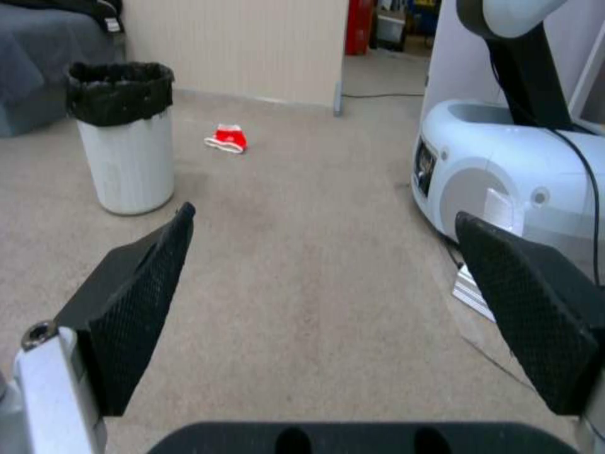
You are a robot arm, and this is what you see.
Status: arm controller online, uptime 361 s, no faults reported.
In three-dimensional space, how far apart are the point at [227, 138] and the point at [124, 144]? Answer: ~45.9 cm
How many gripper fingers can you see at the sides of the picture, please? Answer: Two gripper fingers
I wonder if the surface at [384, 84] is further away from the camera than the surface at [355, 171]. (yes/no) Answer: Yes.
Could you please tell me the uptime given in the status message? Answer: 361 s
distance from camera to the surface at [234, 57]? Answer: Around 164.2 cm.
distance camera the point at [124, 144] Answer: 71.1 cm, roughly.
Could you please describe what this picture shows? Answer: A view between two dark gripper fingers of an indoor floor, with a white trash can with a black liner on the left, a small red and white item further back, and a white machine on the right.
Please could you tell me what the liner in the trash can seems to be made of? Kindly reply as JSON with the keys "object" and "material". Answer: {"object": "trash can liner", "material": "plastic"}
